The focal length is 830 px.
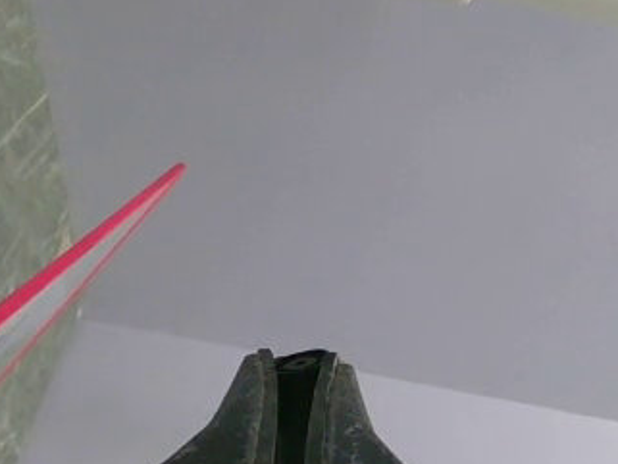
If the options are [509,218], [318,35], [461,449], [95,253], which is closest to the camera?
[95,253]

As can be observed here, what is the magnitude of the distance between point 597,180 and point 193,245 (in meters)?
0.441

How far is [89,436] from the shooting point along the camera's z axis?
0.988 metres

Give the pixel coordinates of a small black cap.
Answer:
(309, 370)

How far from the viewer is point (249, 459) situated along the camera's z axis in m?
0.095

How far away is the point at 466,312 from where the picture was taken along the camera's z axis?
948 millimetres

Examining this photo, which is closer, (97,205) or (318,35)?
(318,35)

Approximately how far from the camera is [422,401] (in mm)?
1064

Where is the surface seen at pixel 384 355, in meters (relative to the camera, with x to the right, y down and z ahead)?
(0.096, 0.156, 1.040)

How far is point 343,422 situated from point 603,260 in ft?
2.619

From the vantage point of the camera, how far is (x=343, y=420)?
4.23 inches

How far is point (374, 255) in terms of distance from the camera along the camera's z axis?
0.904m

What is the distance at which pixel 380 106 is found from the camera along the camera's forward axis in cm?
74.9

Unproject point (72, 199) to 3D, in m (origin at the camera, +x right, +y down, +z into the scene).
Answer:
(-0.258, -0.035, 0.925)

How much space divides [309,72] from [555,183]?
25.3 cm

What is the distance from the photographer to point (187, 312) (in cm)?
104.8

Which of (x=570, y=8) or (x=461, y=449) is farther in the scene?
(x=461, y=449)

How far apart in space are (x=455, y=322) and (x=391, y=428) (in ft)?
0.562
